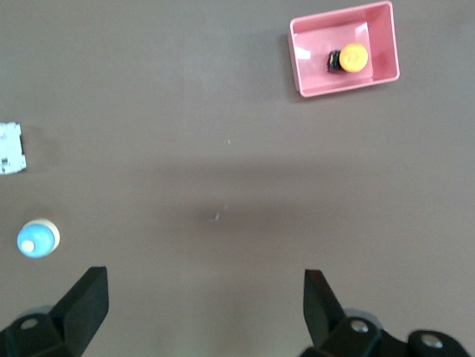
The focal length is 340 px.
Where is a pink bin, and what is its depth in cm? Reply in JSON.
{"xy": [387, 37], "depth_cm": 48.3}
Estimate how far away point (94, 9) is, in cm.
53.0
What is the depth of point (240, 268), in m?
0.60
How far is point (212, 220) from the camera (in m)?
0.59
